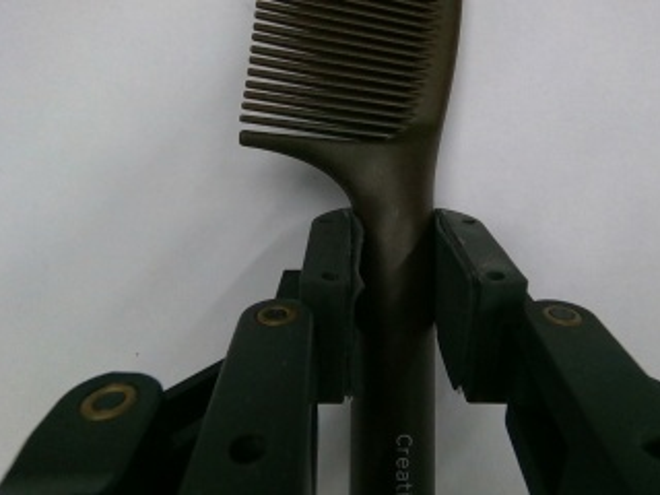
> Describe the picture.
A two-fingered black gripper has its jaws on either side of the handle of a dark comb, against a plain pale surface.
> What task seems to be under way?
The gripper seems to be grasping a comb by its handle.
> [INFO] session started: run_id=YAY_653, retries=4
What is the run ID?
YAY_653
> Which is closest to the camera between the spot at (71,246) and the comb at pixel (380,93)?
comb at pixel (380,93)
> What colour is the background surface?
The background surface is a pale greyish white.
> what is distance between the spot at (3,304) and the comb at pixel (380,93)
Give it in m. Number only.
0.103
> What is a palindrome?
A palindrome is a word or phrase that reads the same forwards and backwards.
